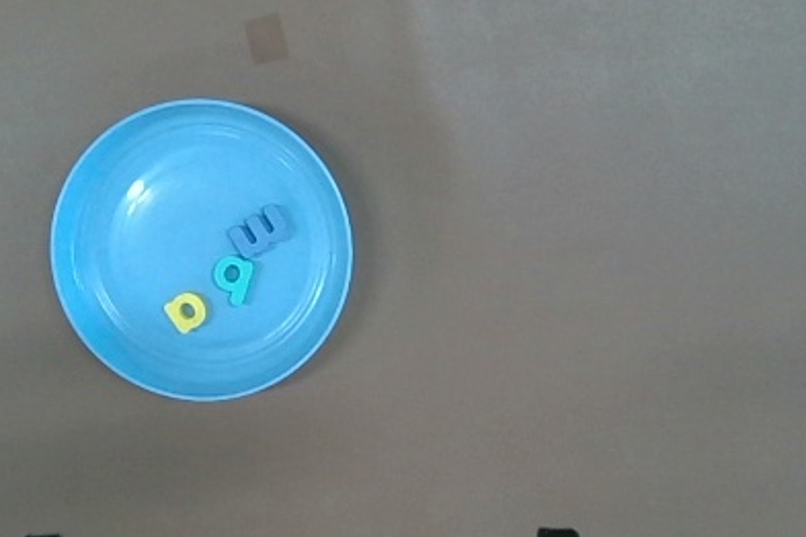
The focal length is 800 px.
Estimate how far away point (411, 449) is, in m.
0.555
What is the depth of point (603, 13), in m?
0.523
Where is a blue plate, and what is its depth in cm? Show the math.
Location: (195, 197)
Edge pixels: (52, 251), (351, 251)
Apparent span = 351 − 52 = 299 px
True span ≈ 19.6 cm
Distance from the camera = focal length × true span ÷ apparent span = 800 × 19.6 ÷ 299 = 52.4 cm
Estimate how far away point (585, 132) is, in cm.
53.2
